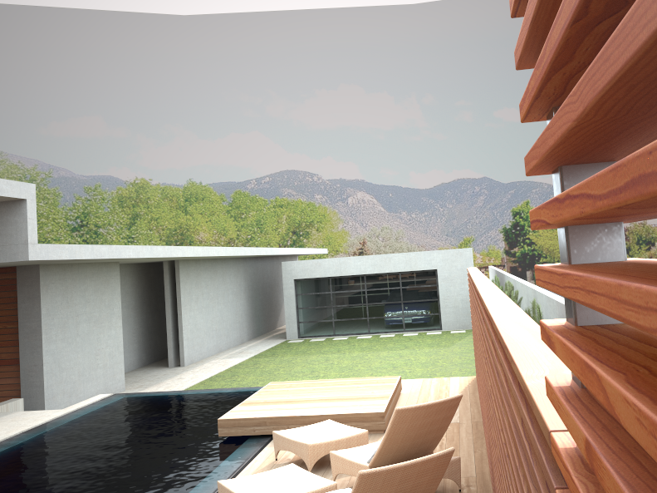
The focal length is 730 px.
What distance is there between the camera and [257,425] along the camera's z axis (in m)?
8.85

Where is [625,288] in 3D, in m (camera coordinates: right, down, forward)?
(0.21, 0.03, 0.52)

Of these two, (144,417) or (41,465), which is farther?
(144,417)

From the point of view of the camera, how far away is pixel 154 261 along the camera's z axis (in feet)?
68.1

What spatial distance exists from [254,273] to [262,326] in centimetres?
222

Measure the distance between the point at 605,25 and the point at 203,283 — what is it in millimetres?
22616

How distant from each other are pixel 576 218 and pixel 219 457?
7894mm

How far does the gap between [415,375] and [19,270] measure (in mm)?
8413

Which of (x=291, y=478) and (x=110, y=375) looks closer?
(x=291, y=478)

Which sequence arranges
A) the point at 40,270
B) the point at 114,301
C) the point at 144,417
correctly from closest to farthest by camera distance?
the point at 144,417
the point at 40,270
the point at 114,301

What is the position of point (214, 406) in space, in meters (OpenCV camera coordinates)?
(-1.69, 2.37, 11.17)

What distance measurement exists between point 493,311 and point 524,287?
15.0m

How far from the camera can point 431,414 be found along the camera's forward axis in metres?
6.13

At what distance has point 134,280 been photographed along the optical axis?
2143 centimetres

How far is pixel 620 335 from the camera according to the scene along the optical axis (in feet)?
2.93

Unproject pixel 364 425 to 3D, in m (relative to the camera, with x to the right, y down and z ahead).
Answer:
(0.42, 2.05, 8.62)

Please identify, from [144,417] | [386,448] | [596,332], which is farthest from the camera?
[144,417]

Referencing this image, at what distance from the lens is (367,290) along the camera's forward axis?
26151mm

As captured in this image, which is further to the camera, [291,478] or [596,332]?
[291,478]

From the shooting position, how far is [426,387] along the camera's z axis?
445 inches

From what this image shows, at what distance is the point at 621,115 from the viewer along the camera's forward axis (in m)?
0.64

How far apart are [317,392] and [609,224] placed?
939 cm

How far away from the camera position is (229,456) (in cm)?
817
